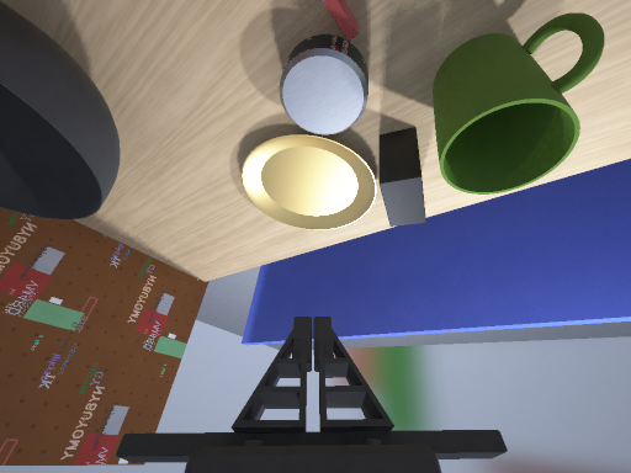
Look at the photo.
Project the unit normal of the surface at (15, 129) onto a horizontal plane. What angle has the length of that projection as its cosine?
44°.
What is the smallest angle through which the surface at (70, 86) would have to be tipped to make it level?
75°.
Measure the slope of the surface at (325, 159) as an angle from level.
0°.
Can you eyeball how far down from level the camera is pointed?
33°.
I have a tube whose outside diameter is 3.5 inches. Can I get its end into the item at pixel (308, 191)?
Yes.
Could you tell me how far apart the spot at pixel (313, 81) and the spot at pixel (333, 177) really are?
6.1 inches.
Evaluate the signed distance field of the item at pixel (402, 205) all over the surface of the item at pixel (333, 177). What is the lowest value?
0.6 inches.
